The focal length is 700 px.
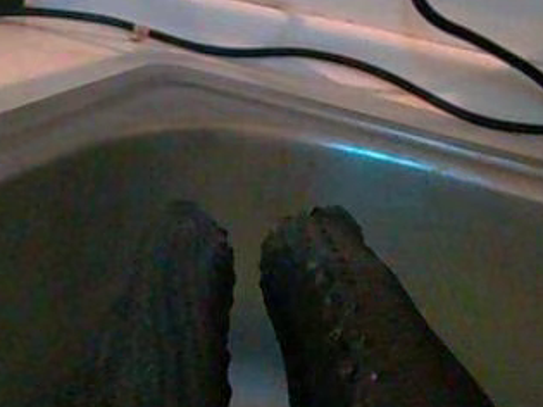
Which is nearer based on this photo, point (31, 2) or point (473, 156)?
point (473, 156)

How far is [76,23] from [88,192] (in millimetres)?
215

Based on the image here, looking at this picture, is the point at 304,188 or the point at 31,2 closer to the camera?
the point at 304,188

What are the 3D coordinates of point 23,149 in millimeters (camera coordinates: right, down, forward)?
(-97, -21, 262)

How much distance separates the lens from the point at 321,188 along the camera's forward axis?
34.4 centimetres

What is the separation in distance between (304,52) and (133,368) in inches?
14.80

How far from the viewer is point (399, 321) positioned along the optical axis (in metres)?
0.074

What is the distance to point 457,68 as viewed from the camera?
39.9cm

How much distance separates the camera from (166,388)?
2.50 inches

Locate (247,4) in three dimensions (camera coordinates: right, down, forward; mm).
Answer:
(-16, -127, 435)

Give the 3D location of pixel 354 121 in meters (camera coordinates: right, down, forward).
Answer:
(0.042, -0.043, 0.360)

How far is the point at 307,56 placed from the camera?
0.424 m

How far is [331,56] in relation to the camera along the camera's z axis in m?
0.418

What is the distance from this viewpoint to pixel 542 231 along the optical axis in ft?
1.086

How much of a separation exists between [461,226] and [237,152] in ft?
0.371

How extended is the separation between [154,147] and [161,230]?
230mm

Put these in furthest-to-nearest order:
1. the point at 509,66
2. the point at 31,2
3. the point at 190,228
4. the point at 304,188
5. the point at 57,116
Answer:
the point at 31,2
the point at 509,66
the point at 304,188
the point at 57,116
the point at 190,228

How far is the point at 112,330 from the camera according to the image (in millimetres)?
72

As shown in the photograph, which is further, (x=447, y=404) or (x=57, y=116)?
(x=57, y=116)

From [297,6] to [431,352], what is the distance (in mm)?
385

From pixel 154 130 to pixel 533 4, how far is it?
8.61 inches

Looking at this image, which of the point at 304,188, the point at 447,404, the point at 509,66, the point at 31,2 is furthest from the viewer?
the point at 31,2

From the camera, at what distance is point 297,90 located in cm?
40.1
